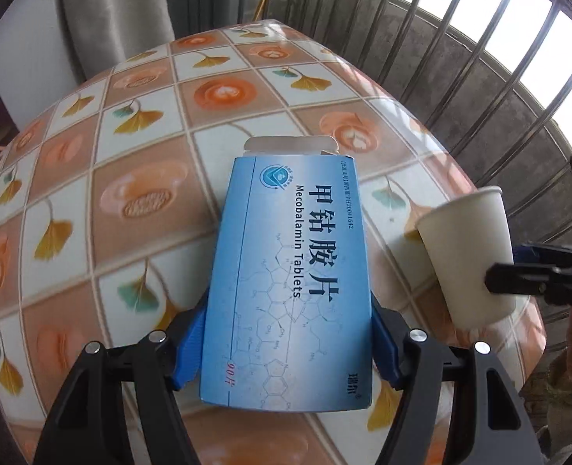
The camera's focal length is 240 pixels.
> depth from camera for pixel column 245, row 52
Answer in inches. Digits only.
10.6
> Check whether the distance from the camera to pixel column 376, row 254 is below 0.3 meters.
yes
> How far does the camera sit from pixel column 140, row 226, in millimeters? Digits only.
141
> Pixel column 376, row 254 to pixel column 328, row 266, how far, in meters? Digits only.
0.073
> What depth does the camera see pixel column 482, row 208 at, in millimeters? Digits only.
106
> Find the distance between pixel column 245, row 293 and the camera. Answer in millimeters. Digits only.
94
